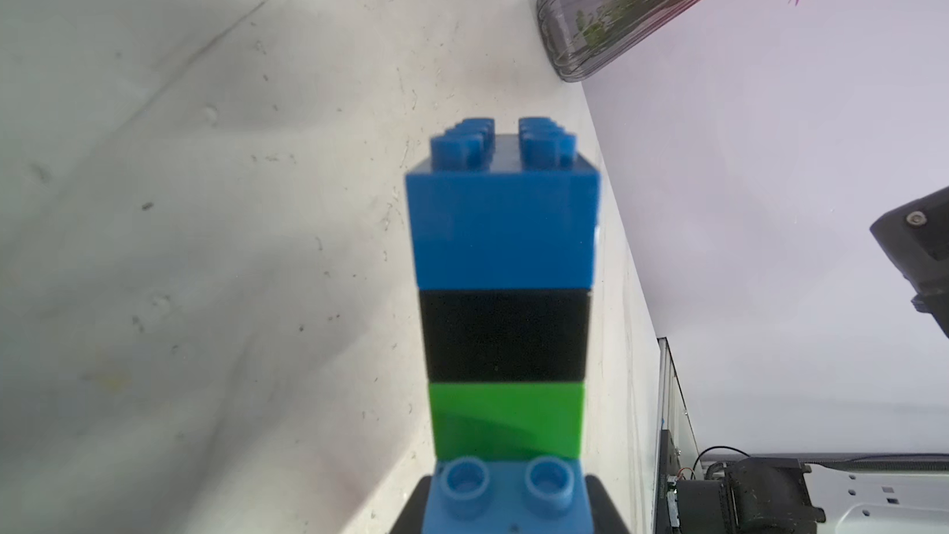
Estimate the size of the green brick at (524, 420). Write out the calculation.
Physical span ≈ 3.1 cm
Endpoints: (433, 421), (582, 420)
Span in pixels = √((582 − 433)² + (421 − 420)²) = 149 px
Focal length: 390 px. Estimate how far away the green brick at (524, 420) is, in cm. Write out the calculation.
Depth = focal length × physical span ÷ span in pixels = 390 × 3.1 ÷ 149 = 8.1 cm
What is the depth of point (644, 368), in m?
0.551
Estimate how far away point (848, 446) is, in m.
0.743
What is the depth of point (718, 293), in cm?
69.7
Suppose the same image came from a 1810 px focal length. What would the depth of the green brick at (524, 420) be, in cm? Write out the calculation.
Depth = focal length × physical span ÷ span in pixels = 1810 × 3.1 ÷ 149 = 37.7 cm
